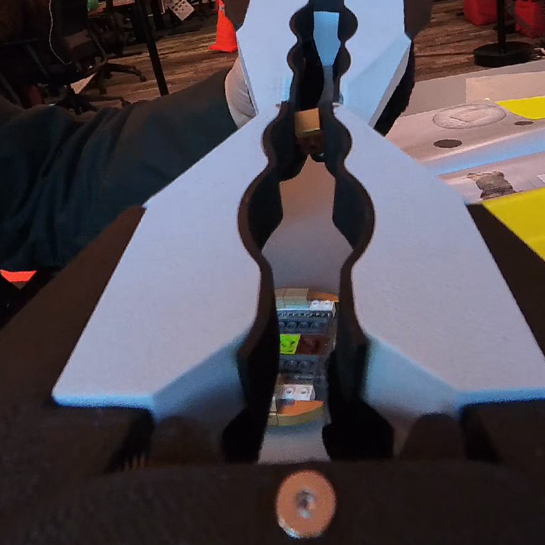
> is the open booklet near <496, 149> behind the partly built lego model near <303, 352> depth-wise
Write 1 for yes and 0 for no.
1
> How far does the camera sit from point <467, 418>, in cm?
6.7 cm
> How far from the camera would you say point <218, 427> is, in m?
0.080 m
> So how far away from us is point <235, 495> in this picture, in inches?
2.3 in
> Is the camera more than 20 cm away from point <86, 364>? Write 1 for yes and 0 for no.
0
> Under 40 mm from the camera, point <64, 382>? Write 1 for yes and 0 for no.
0
